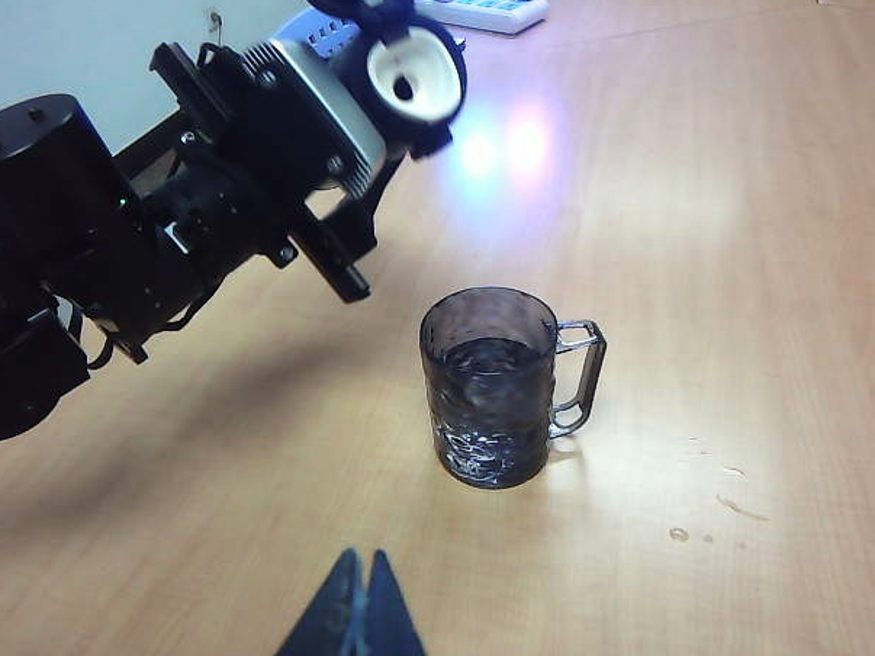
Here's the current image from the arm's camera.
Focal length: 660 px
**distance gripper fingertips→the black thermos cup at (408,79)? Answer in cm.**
26.4

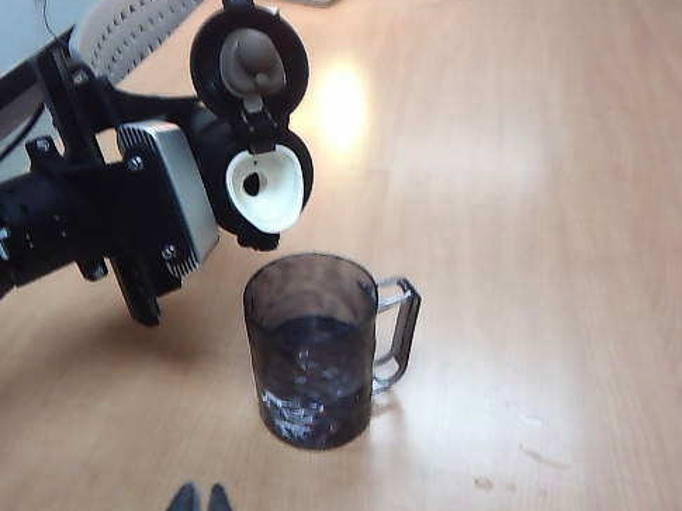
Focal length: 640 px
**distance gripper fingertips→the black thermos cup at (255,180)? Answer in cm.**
24.6

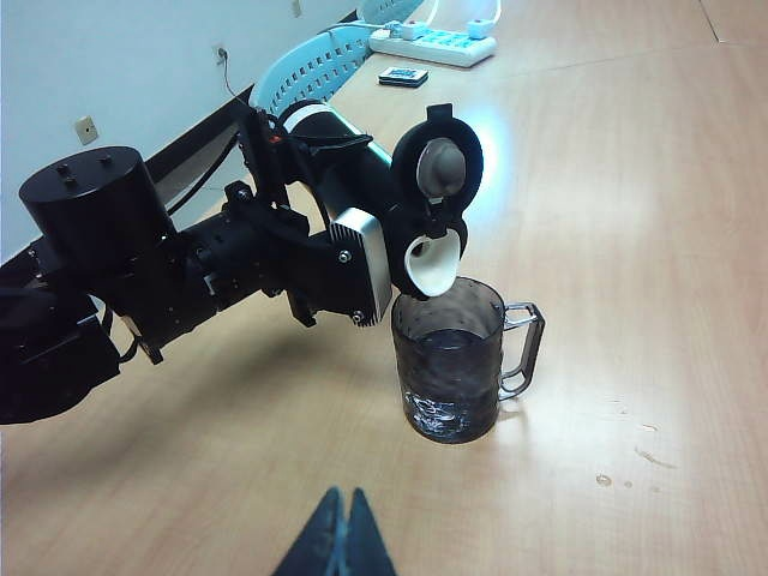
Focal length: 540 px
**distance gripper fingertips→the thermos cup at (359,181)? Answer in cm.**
26.5

